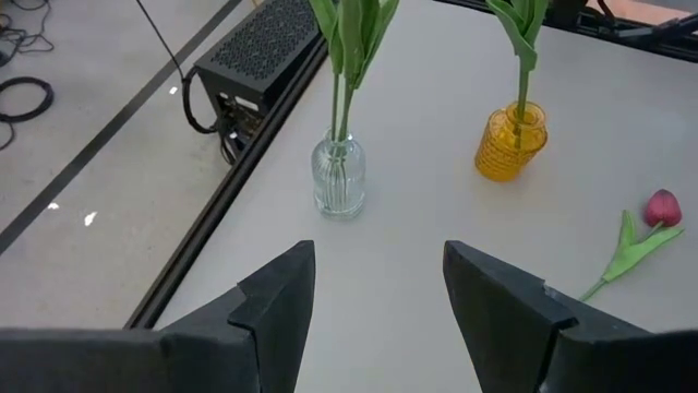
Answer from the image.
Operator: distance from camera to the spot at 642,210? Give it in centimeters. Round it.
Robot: Approx. 46 cm
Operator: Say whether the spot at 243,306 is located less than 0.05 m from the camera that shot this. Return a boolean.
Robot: False
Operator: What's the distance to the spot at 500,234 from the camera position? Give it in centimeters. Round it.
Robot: Approx. 44 cm
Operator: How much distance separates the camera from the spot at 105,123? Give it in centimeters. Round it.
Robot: Approx. 163 cm
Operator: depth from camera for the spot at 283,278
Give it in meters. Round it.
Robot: Approx. 0.08 m
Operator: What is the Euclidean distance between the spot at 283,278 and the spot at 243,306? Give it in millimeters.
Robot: Approx. 12 mm
